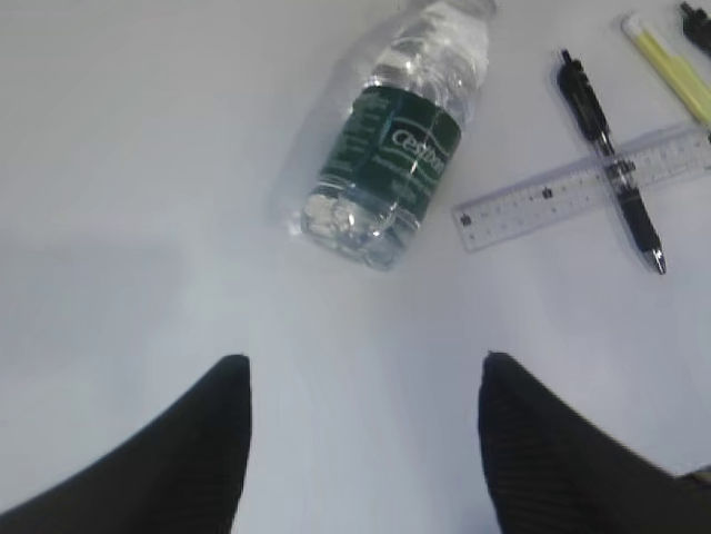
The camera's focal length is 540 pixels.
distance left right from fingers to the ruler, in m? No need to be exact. Right: 0.18 m
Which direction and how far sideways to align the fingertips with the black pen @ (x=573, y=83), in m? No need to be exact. Right: 0.13 m
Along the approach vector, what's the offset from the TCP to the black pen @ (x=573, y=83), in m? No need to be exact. 0.24 m
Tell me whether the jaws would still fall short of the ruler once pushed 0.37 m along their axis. No
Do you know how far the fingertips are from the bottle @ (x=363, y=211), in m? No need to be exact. 0.15 m
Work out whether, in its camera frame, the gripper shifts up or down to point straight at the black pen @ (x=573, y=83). Up
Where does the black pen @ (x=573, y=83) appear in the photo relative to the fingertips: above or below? Above
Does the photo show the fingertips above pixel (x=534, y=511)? Yes
